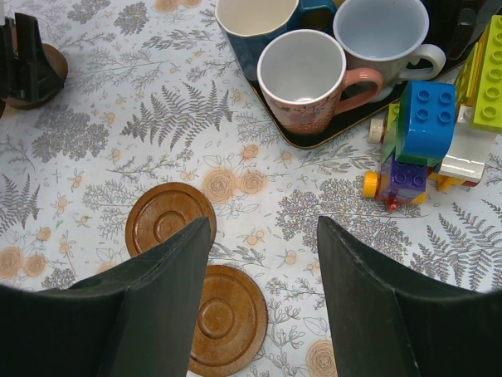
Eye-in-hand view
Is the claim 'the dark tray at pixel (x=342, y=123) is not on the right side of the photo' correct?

no

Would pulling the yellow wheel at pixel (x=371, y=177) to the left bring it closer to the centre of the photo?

yes

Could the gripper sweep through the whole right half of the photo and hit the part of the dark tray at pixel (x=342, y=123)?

yes

